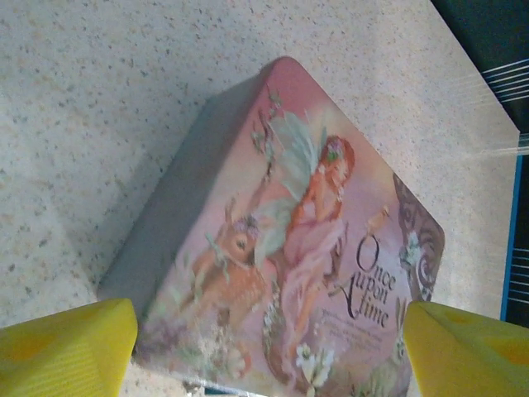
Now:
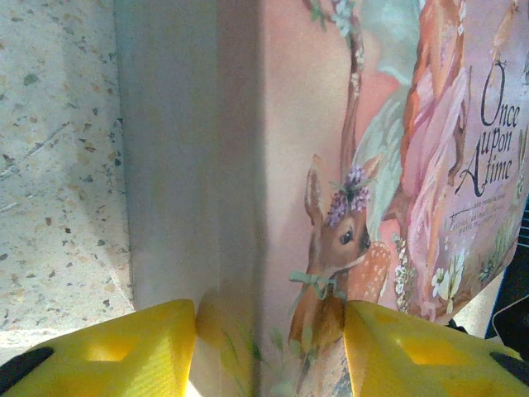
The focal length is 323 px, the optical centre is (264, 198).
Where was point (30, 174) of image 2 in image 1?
[40, 296]
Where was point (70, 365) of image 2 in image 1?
on the gripper
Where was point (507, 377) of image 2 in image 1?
on the gripper
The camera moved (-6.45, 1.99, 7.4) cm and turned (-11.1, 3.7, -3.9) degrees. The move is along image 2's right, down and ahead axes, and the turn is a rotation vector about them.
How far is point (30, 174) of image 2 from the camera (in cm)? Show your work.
Match in image 1: (40, 296)
Lens distortion: small
Corrected for the turn = (40, 296) rotated by (11.1, -3.7, 3.9) degrees = (12, 218)
Disparity in y = 218 - 174 = 44 px
Pixels from centre = 218 - 198 = 20 px
Depth = (focal length × move down - pixels from centre × move ahead) / disparity = (323 × 1.99 - 20 × 7.4) / 44 = (642.77 - 148) / 44 = 494.77 / 44 = 11.2 cm
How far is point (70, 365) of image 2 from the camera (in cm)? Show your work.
Match in image 1: it moves with the camera, so can't triangulate
Estimated depth ≈ 5.8 cm
